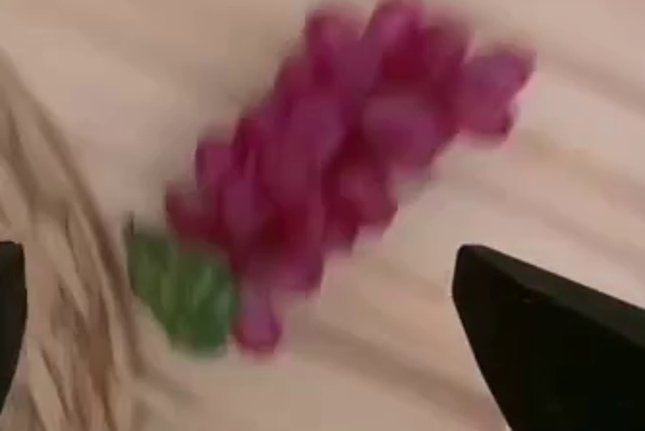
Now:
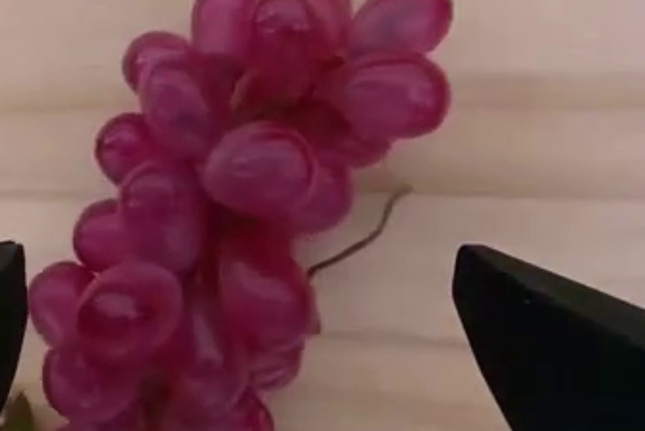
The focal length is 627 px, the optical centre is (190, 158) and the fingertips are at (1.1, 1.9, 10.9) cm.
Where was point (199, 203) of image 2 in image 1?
[343, 132]
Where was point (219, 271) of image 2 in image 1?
[339, 178]
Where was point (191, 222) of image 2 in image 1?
[335, 143]
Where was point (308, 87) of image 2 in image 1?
[438, 86]
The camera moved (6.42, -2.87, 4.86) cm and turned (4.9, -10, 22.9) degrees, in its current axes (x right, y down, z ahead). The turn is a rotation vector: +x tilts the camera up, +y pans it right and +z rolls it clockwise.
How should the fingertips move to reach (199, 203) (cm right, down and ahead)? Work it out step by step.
In image 1: (343, 132)
Lens distortion: small
Corrected for the turn = (343, 132) rotated by (-4.9, 10, -22.9) degrees = (448, 101)
Shift in x = 448 - 199 = 249 px
Pixels from centre = 448 - 190 = 258 px
Depth = (focal length · move right - pixels from centre · move ahead) / shift = (627 · 6.42 - 258 · 4.86) / 249 = (4025.34 - 1253.88) / 249 = 2771.46 / 249 = 11.1 cm
Right of the camera = (x - centre x) · depth / focal length = (199 - 190) · 11.1 / 627 = 0.2 cm
Down from the camera = (y - centre y) · depth / focal length = (203 - 158) · 11.1 / 627 = 0.8 cm
Offset = (right, down, depth) - fingertips = (0.2, 0.8, 11.1) - (1.1, 1.9, 10.9) = (-0.9, -1.1, 0.2) cm
If I closed now, would that point be between the fingertips? maybe
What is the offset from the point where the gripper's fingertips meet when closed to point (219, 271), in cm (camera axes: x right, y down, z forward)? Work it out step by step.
In image 1: (339, 178)
Lens distortion: small
Corrected for the turn = (339, 178) rotated by (-4.9, 10, -22.9) degrees = (465, 147)
Shift in x = 465 - 219 = 246 px
Pixels from centre = 465 - 190 = 275 px
Depth = (focal length · move right - pixels from centre · move ahead) / shift = (627 · 6.42 - 275 · 4.86) / 246 = (4025.34 - 1336.5) / 246 = 2688.84 / 246 = 10.9 cm
Right of the camera = (x - centre x) · depth / focal length = (219 - 190) · 10.9 / 627 = 0.5 cm
Down from the camera = (y - centre y) · depth / focal length = (271 - 158) · 10.9 / 627 = 2.0 cm
Offset = (right, down, depth) - fingertips = (0.5, 2.0, 10.9) - (1.1, 1.9, 10.9) = (-0.6, 0.1, 0.0) cm
If I closed now, would that point be between the fingertips? yes
